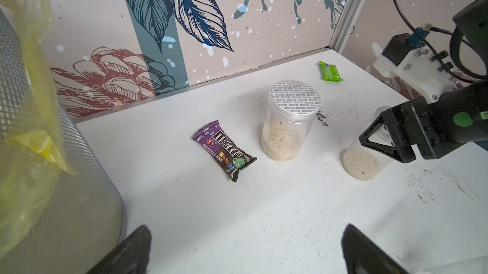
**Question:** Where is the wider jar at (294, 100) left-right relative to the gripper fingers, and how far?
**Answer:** Right 3.1 inches

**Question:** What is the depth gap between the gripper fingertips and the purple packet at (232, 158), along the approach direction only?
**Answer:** 8.6 inches

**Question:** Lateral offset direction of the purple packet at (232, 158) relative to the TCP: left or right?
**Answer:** Left

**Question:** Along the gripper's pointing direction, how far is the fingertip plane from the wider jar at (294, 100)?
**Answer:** 8.9 inches

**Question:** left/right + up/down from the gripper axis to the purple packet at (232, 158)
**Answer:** Left 0.9 inches, down 4.6 inches

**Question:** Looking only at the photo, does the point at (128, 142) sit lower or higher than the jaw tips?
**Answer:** Higher

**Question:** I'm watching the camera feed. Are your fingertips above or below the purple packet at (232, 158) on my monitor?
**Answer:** Below

